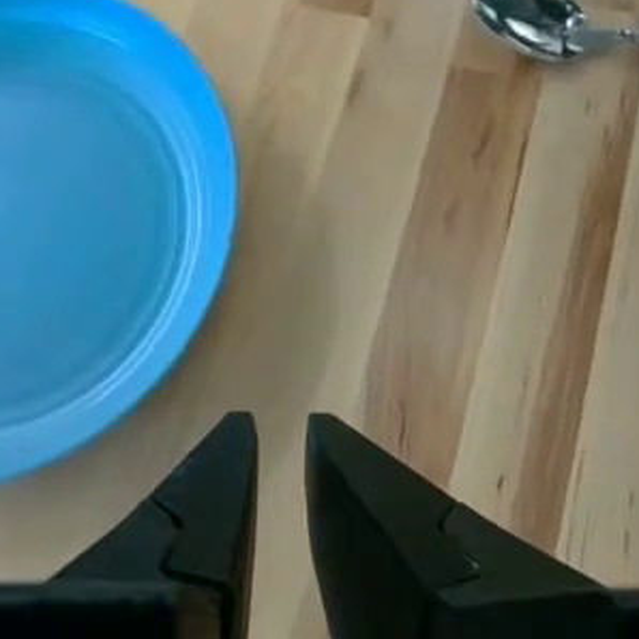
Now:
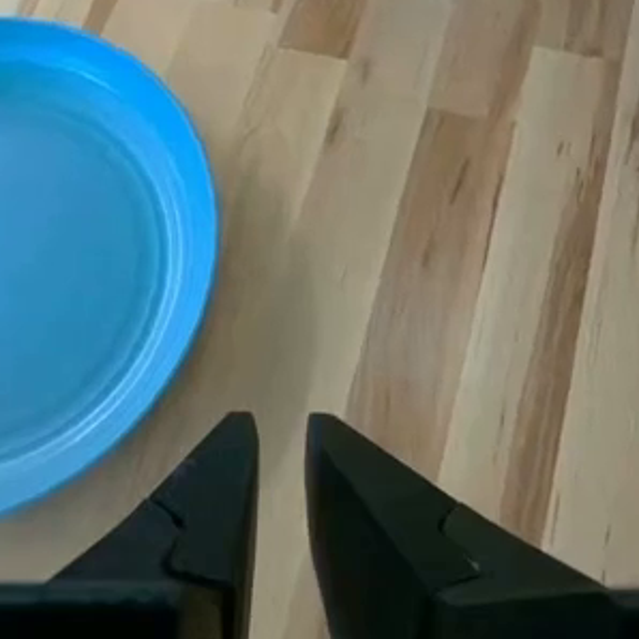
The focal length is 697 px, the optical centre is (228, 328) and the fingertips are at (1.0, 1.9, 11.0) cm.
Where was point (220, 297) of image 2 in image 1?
[240, 259]
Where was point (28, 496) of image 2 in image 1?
[48, 456]
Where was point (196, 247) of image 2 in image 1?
[215, 208]
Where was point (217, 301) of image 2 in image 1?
[237, 262]
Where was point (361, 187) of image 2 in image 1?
[382, 148]
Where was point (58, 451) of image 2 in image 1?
[77, 413]
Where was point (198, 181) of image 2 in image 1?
[217, 142]
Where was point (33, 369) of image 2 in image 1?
[51, 333]
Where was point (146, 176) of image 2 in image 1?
[165, 139]
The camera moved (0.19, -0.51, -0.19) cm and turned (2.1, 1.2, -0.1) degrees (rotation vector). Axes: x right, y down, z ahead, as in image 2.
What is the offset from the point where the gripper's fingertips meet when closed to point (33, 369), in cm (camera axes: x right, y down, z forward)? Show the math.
Match in image 1: (51, 333)
Lens distortion: small
With the camera's turn undone = (51, 333) rotated by (-2.1, -1.2, 0.1) degrees = (35, 358)
Disparity in y = 358 - 369 = -11 px
Pixels from centre = 358 - 328 = 30 px
Depth = (focal length * move down - pixels from centre * move ahead) / disparity = (697 * (-0.51) - 30 * (-0.19)) / (-11) = (-355.47 - (-5.7)) / (-11) = -349.77 / (-11) = 31.8 cm
Right of the camera = (x - centre x) * depth / focal length = (33 - 228) * 31.8 / 697 = -8.9 cm
Down from the camera = (y - centre y) * depth / focal length = (369 - 328) * 31.8 / 697 = 1.9 cm
From the fingertips = (right, down, depth) - fingertips = (-8.9, 1.9, 31.8) - (1.0, 1.9, 11.0) = (-9.9, 0.0, 20.8) cm
Between the fingers? no
